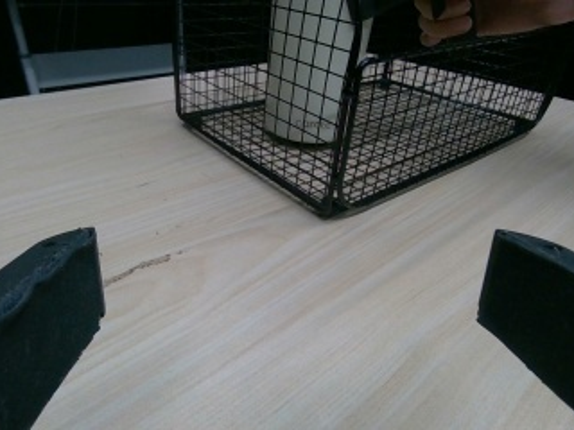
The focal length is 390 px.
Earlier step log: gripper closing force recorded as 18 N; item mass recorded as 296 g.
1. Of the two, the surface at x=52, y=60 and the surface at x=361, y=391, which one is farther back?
surface at x=52, y=60
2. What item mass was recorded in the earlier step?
296 g
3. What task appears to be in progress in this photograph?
Handling an item at a wire container
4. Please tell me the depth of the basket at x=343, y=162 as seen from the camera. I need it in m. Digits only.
0.241
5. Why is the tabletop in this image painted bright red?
It is not red; it is pale wood.
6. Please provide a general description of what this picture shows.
A black wire mesh basket stands on a pale wooden table with a light-coloured cylindrical object in or behind it, while a person's hand is visible at the upper right and two dark gripper fingers frame the lower edges.
